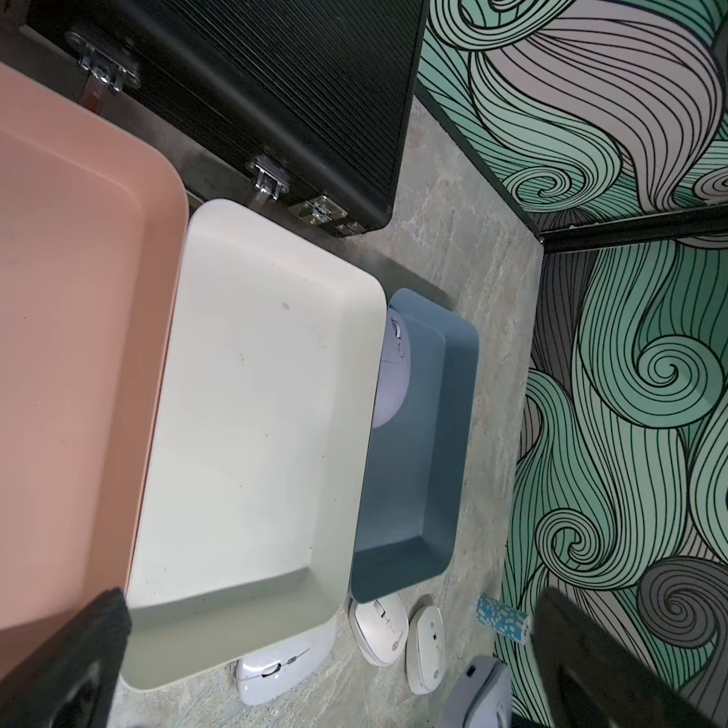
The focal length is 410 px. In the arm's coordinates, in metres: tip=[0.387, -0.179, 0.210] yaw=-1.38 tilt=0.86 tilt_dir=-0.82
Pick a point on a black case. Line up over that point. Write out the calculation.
Black case: pixel (285, 79)
Where the gripper would land: (89, 453)
Error right in the image ≈ 0.092 m
Error up in the image ≈ 0.202 m
Image right, in the arm's axes = (cos(yaw), sin(yaw)) = (cos(-1.38), sin(-1.38)) = (0.190, -0.982)
Image up, in the arm's axes = (-sin(yaw), cos(yaw)) = (0.982, 0.190)
Move = error right · image right + error up · image up = 0.092 · (0.190, -0.982) + 0.202 · (0.982, 0.190) = (0.216, -0.052) m
Goal = tip + move = (0.387, -0.179) + (0.216, -0.052) = (0.603, -0.231) m
Distance to move = √(0.216² + (-0.052)²) = 0.222 m
Lined up to begin with (within 0.02 m)? 0.222 ≥ 0.02, so no
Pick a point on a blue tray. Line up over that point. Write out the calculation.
Blue tray: pixel (415, 466)
Where the gripper would land: (89, 453)
Error right in the image ≈ 0.340 m
Error up in the image ≈ -0.076 m
Image right, in the arm's axes = (cos(yaw), sin(yaw)) = (cos(-1.38), sin(-1.38)) = (0.190, -0.982)
Image up, in the arm's axes = (-sin(yaw), cos(yaw)) = (0.982, 0.190)
Move = error right · image right + error up · image up = 0.340 · (0.190, -0.982) + (-0.076) · (0.982, 0.190) = (-0.010, -0.348) m
Goal = tip + move = (0.387, -0.179) + (-0.010, -0.348) = (0.377, -0.527) m
Distance to move = √((-0.010)² + (-0.348)²) = 0.348 m
Lined up to begin with (within 0.02 m)? 0.348 ≥ 0.02, so no
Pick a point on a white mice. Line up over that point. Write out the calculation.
White mice: pixel (378, 620)
Where the gripper would land: (89, 453)
Error right in the image ≈ 0.248 m
Error up in the image ≈ -0.202 m
Image right, in the arm's axes = (cos(yaw), sin(yaw)) = (cos(-1.38), sin(-1.38)) = (0.190, -0.982)
Image up, in the arm's axes = (-sin(yaw), cos(yaw)) = (0.982, 0.190)
Move = error right · image right + error up · image up = 0.248 · (0.190, -0.982) + (-0.202) · (0.982, 0.190) = (-0.151, -0.282) m
Goal = tip + move = (0.387, -0.179) + (-0.151, -0.282) = (0.236, -0.461) m
Distance to move = √((-0.151)² + (-0.282)²) = 0.320 m
Lined up to begin with (within 0.02 m)? 0.320 ≥ 0.02, so no
